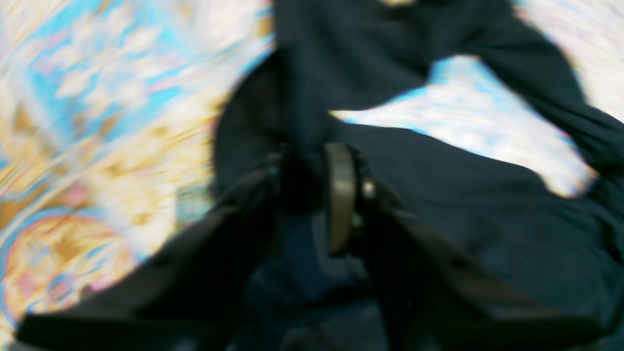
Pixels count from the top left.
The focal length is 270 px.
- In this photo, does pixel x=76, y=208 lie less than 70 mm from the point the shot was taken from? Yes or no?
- no
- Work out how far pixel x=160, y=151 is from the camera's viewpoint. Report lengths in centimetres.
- 16.2 cm
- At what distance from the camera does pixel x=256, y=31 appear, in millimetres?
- 181 mm
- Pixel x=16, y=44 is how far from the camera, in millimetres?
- 154 mm
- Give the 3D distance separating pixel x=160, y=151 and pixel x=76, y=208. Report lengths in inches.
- 2.2 in
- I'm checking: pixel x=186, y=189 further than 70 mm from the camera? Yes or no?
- yes
